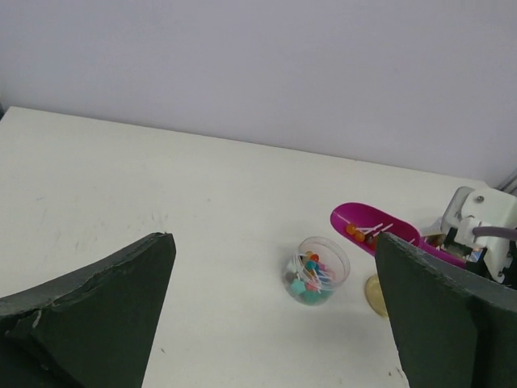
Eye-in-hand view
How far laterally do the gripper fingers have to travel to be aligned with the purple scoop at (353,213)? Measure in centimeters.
10.2 right

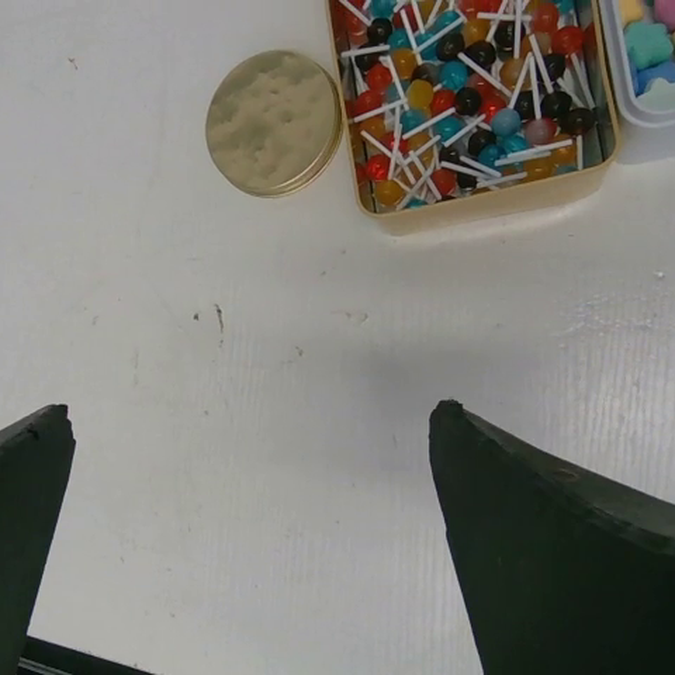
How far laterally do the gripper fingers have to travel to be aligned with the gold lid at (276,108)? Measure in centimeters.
1.4 right

